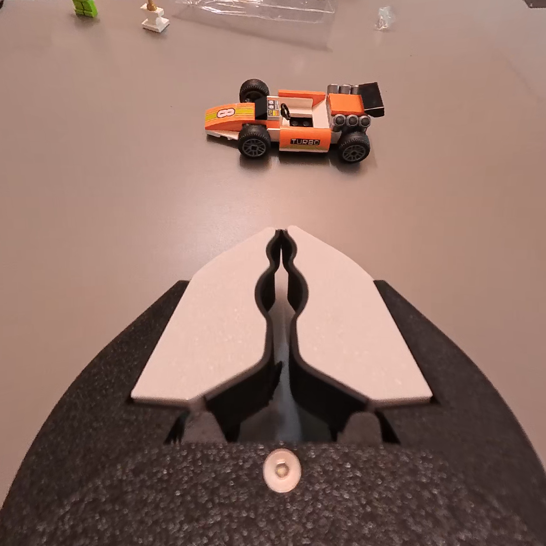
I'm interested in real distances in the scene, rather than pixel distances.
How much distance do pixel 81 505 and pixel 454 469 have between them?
5.9 cm

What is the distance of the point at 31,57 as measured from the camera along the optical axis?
226 millimetres

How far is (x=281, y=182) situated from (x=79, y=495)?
17.5cm

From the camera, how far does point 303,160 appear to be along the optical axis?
0.204 m

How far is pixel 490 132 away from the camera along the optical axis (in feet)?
0.756

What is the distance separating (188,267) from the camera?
170mm

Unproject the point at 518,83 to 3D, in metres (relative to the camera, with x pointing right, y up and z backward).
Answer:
(0.222, 0.173, -0.263)

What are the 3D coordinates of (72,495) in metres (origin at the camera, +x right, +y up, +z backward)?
(-0.031, -0.035, -0.054)

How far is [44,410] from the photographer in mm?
141

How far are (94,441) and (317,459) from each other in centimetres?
4.0

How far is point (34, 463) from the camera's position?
58 mm

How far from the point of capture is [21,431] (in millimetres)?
138

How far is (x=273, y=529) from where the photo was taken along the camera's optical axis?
0.046 metres

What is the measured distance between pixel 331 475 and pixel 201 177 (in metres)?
0.178

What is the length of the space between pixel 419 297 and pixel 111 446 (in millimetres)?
157

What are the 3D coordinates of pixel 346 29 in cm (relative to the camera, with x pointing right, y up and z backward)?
(6.8, 22.7, -27.0)

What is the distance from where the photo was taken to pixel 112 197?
0.603ft
